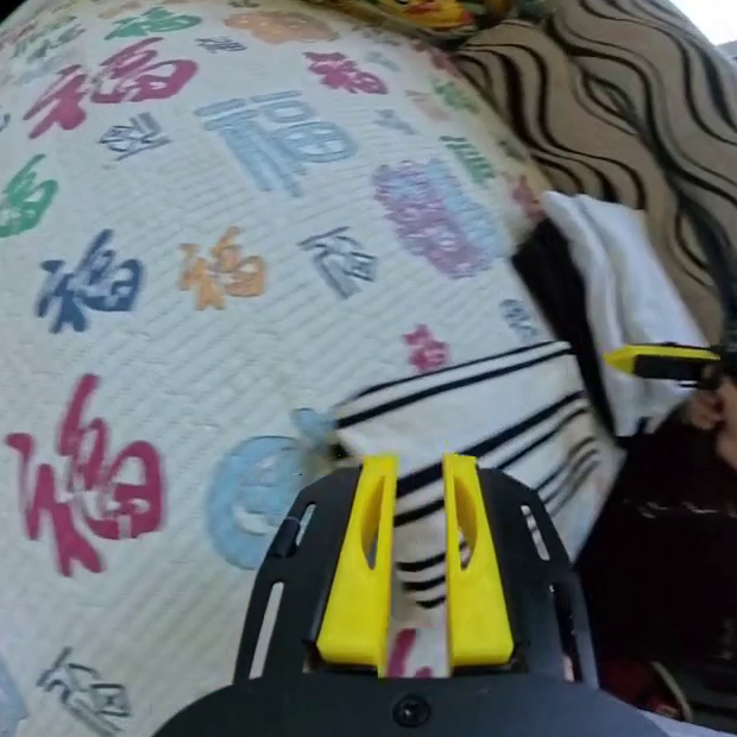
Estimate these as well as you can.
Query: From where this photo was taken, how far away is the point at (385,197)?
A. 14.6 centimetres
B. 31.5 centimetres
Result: B
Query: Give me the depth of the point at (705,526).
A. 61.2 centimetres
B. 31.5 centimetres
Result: B
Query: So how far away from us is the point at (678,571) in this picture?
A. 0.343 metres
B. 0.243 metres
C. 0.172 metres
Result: A
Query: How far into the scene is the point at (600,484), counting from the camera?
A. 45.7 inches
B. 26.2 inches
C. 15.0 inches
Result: C
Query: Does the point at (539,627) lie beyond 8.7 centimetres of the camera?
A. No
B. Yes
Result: A
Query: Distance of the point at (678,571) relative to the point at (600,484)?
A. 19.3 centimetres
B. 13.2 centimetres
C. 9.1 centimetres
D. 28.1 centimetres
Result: D
